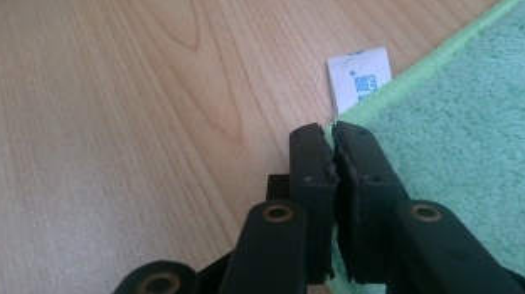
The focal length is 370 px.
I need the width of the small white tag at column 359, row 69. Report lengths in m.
0.021 metres
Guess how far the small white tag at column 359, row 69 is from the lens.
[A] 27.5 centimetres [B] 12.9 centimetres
B
